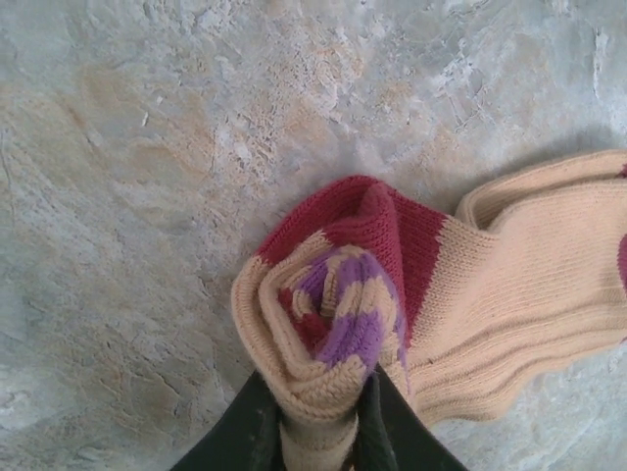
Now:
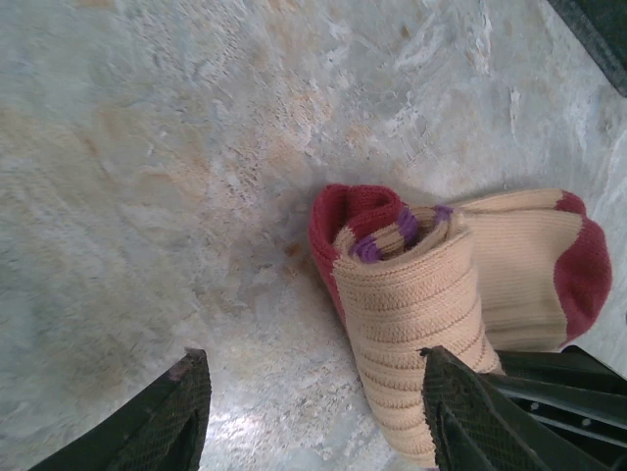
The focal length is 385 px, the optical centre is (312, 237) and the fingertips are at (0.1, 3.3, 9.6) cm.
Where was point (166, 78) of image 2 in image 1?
[159, 31]
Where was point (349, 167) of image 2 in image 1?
[384, 134]
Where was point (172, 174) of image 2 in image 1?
[171, 146]
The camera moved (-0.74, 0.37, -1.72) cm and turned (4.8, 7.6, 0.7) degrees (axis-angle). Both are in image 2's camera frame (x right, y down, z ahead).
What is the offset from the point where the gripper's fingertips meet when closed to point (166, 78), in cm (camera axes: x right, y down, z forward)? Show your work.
Match in image 1: (159, 31)
Lens distortion: small
Corrected for the turn = (159, 31) rotated by (-4.8, -7.6, -0.7) degrees = (102, 62)
Disparity in x = 102 - 166 = -64 px
Pixels from centre = 102 - 312 = -210 px
Depth = (focal length * move right - pixels from centre * move ahead) / disparity = (385 * (-0.74) - (-210) * (-1.72)) / (-64) = (-284.9 - 361.2) / (-64) = -646.1 / (-64) = 10.1 cm
Right of the camera = (x - centre x) * depth / focal length = (166 - 312) * 10.1 / 385 = -3.8 cm
Down from the camera = (y - centre y) * depth / focal length = (78 - 237) * 10.1 / 385 = -4.2 cm
From the fingertips = (right, down, depth) - fingertips = (-3.8, -4.2, 10.1) - (0.1, 3.3, 9.6) = (-3.9, -7.5, 0.5) cm
Between the fingers? no
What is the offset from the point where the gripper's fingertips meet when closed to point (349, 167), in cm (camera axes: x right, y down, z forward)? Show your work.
Match in image 1: (384, 134)
Lens distortion: small
Corrected for the turn = (384, 134) rotated by (-4.8, -7.6, -0.7) degrees = (330, 169)
Disparity in x = 330 - 349 = -19 px
Pixels from centre = 330 - 312 = 18 px
Depth = (focal length * move right - pixels from centre * move ahead) / disparity = (385 * (-0.74) - 18 * (-1.72)) / (-19) = (-284.9 - (-30.96)) / (-19) = -253.94 / (-19) = 13.4 cm
Right of the camera = (x - centre x) * depth / focal length = (349 - 312) * 13.4 / 385 = 1.3 cm
Down from the camera = (y - centre y) * depth / focal length = (167 - 237) * 13.4 / 385 = -2.4 cm
From the fingertips = (right, down, depth) - fingertips = (1.3, -2.4, 13.4) - (0.1, 3.3, 9.6) = (1.2, -5.7, 3.8) cm
Between the fingers? no
